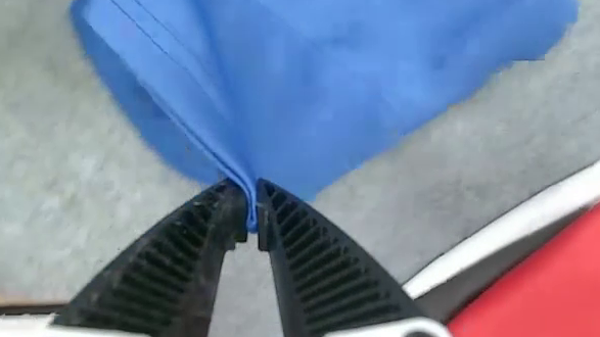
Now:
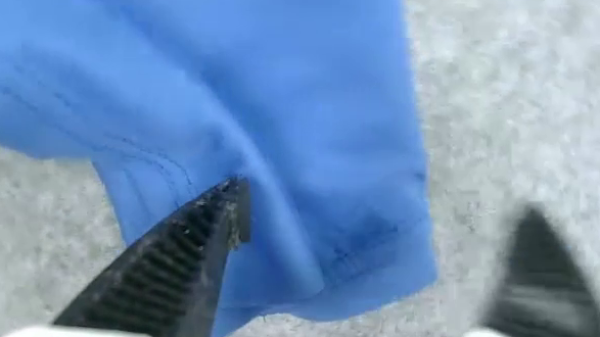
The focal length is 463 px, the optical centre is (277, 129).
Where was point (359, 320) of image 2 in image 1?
[501, 80]
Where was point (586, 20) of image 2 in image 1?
out of view
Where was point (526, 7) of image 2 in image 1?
out of view
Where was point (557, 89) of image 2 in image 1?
out of view
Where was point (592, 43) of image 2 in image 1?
out of view
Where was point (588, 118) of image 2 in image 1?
out of view
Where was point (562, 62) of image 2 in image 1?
out of view
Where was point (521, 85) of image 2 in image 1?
out of view
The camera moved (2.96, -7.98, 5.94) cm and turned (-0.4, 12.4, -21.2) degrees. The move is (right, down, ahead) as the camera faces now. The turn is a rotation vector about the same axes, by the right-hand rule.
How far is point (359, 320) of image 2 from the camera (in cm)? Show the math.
Same point in image 1: (501, 80)
Lens distortion: small
Corrected for the turn = (501, 80) rotated by (0.4, -12.4, 21.2) degrees = (392, 141)
Disparity in y = 141 - 320 = -179 px
Pixels from centre = 141 - 129 = 12 px
Depth = (focal length * move down - pixels from centre * move ahead) / disparity = (463 * (-7.98) - 12 * 5.94) / (-179) = (-3694.74 - 71.28) / (-179) = -3766.02 / (-179) = 21.0 cm
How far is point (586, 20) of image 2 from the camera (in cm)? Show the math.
Same point in image 1: out of view, so can't triangulate
Depth by eye ≈ 17.7 cm
